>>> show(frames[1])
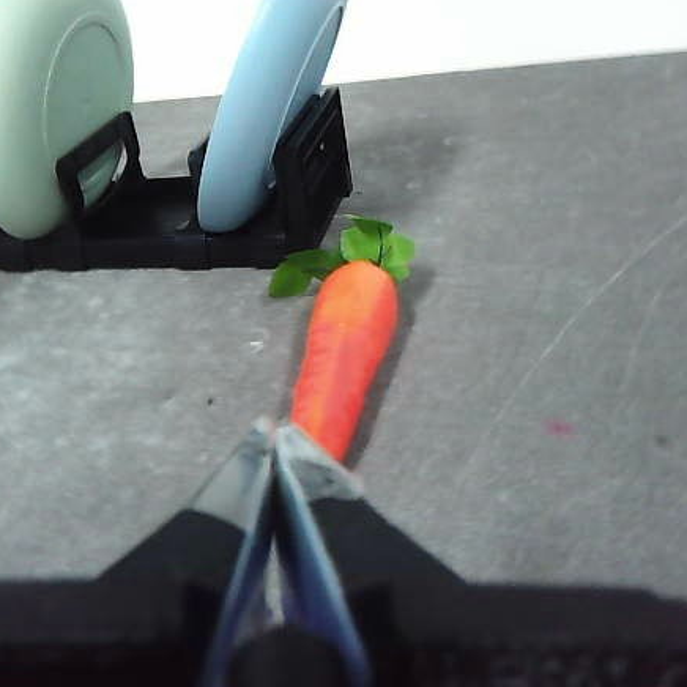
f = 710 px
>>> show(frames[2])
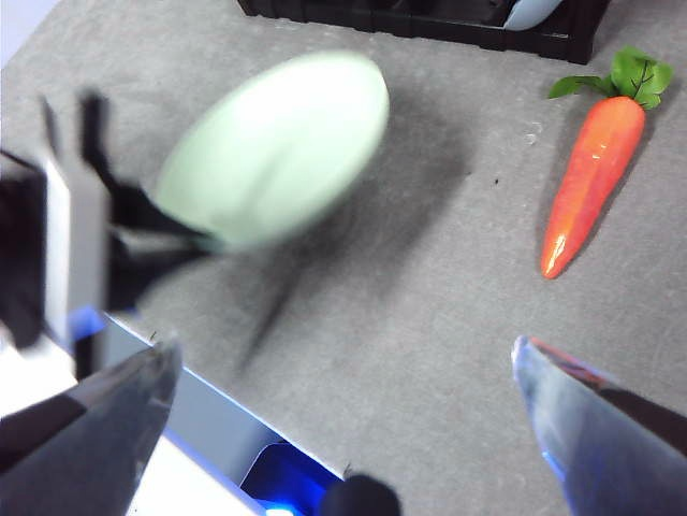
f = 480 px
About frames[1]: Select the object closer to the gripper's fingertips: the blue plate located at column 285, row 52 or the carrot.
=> the carrot
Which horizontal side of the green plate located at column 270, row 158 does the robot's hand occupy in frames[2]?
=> right
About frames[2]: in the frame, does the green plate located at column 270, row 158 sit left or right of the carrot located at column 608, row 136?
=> left
